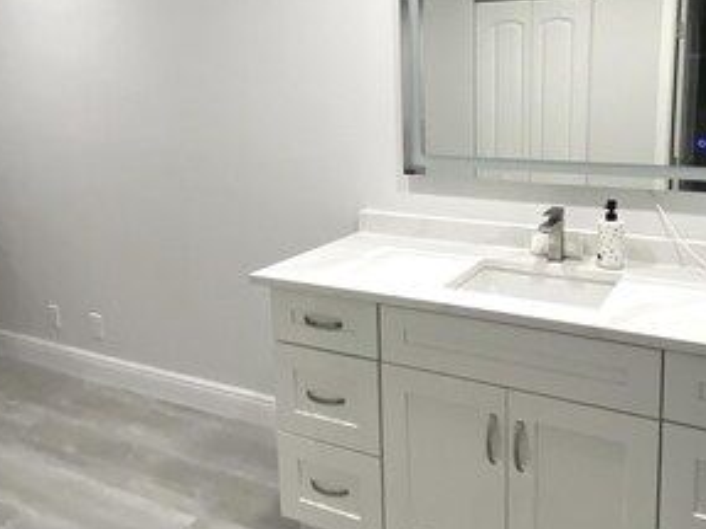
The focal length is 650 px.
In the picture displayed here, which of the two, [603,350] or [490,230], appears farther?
[490,230]

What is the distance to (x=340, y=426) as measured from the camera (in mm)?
1961

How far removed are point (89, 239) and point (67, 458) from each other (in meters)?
0.97

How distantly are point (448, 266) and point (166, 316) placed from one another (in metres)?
1.59

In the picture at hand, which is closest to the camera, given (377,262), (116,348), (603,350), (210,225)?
(603,350)

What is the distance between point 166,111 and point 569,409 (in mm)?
2055

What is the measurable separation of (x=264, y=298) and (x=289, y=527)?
87 cm

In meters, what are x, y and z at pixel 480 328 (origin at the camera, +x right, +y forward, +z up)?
(0.33, 1.60, -0.15)

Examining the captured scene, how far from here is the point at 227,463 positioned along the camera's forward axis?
2689 mm

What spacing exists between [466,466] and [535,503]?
20 centimetres

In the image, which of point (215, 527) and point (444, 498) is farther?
point (215, 527)

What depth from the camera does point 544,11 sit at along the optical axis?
1813mm

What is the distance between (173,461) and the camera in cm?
274

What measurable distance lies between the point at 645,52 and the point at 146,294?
7.79ft

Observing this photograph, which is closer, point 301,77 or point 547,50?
point 547,50

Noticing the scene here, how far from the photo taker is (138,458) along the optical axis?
278 cm

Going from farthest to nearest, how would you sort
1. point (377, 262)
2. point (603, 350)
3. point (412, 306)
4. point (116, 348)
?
1. point (116, 348)
2. point (377, 262)
3. point (412, 306)
4. point (603, 350)

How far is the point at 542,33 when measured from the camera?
184 cm

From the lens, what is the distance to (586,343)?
1.46 metres

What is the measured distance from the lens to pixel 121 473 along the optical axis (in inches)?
106

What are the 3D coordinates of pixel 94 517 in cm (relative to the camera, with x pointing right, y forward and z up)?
(-80, 247, -81)

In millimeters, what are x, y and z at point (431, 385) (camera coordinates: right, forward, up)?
(224, 1729, -305)

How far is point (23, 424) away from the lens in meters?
3.14
